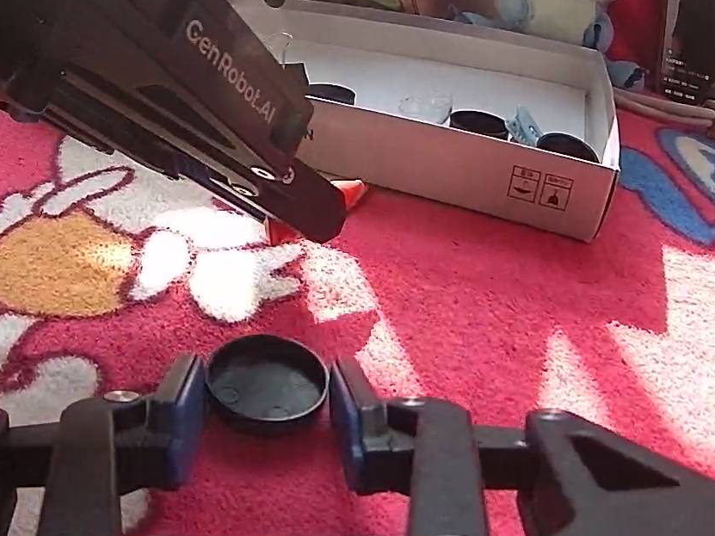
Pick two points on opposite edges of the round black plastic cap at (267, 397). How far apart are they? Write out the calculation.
Physical size: about 2.5 cm
Opposite edges: (267, 335), (267, 435)
Size in the image = 435 - 335 = 100 px
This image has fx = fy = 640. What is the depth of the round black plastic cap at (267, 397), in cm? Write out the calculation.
Distance from the camera = focal length * physical size / size in the image = 640 * 2.5 / 100 = 16.0 cm
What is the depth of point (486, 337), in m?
0.201
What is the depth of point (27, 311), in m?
0.201
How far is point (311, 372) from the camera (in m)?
0.155
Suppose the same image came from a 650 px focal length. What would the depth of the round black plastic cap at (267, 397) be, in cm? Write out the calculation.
Distance from the camera = focal length * physical size / size in the image = 650 * 2.5 / 100 = 16.2 cm
